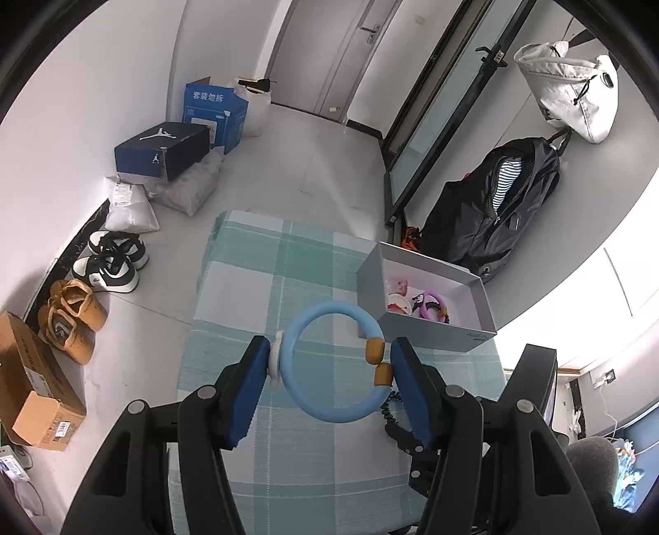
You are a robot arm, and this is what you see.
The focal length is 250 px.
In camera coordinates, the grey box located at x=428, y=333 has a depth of 27.0cm.
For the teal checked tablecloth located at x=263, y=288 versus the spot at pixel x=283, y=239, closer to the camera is the teal checked tablecloth located at x=263, y=288.
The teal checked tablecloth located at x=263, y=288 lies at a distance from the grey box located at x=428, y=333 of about 19.3cm.
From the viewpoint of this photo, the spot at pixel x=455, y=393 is 7.1cm away.
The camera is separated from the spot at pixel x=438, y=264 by 32.1cm.
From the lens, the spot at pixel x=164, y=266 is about 68.0cm away.
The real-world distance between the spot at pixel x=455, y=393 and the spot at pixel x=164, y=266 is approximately 83.5cm.
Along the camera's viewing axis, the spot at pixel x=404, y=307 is 32.7cm out.
